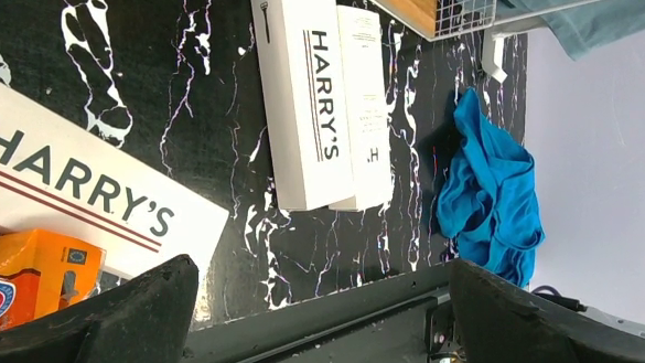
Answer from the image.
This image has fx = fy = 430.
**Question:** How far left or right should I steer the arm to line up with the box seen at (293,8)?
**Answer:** The lateral shift required before the jaws line up with the box seen at (293,8) is 2.6 cm left.

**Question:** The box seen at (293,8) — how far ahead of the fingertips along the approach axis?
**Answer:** Looking down the gripper's axis, the fingertips are behind the box seen at (293,8) by 21.9 cm.

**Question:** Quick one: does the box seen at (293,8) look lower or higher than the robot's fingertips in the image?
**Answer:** The box seen at (293,8) is higher in the image.

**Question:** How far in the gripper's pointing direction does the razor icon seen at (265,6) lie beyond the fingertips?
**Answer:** The remaining forward travel before the fingers are even with the razor icon seen at (265,6) is 22.2 cm.

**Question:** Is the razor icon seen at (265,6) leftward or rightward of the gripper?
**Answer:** The side of the gripper that the razor icon seen at (265,6) is on is the left.

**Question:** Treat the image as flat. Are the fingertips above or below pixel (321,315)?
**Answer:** The fingertips appear above pixel (321,315) in the image.

